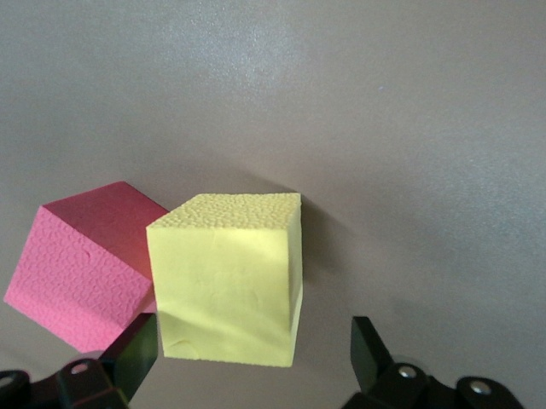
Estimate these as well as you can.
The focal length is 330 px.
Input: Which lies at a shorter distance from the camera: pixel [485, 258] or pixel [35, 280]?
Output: pixel [35, 280]
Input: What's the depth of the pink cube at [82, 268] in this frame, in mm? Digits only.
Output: 147
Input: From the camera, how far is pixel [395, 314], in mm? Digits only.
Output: 193
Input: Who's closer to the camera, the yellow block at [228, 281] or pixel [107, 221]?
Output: yellow block at [228, 281]
